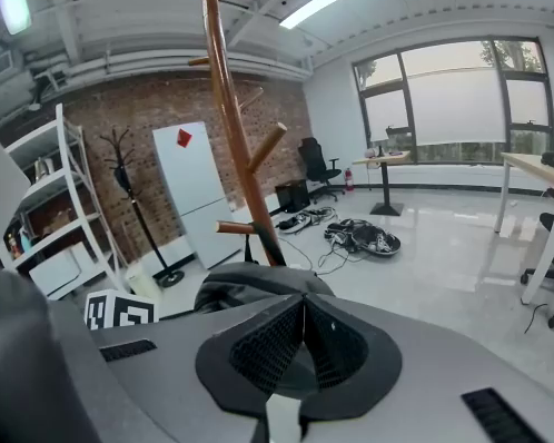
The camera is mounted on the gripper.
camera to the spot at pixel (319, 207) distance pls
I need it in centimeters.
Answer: 262.4 centimeters
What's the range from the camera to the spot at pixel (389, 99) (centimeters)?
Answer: 212.3 centimeters
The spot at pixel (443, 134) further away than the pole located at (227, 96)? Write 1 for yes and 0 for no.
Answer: 1
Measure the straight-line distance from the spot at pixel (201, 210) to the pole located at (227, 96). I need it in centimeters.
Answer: 155.7 centimeters
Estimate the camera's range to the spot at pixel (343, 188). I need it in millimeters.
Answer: 3197 millimeters
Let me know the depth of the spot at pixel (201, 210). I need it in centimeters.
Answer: 163.4 centimeters
